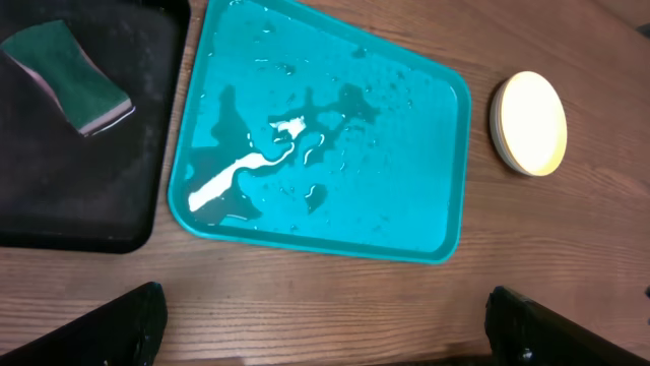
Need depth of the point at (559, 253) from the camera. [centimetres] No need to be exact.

About 63 centimetres.

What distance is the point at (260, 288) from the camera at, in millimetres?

About 392 millimetres.

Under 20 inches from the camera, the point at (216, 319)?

Yep.

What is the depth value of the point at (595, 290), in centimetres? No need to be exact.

About 67 centimetres.

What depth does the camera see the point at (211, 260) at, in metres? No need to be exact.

About 0.37 metres.

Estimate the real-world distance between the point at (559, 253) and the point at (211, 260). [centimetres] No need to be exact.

About 63 centimetres.

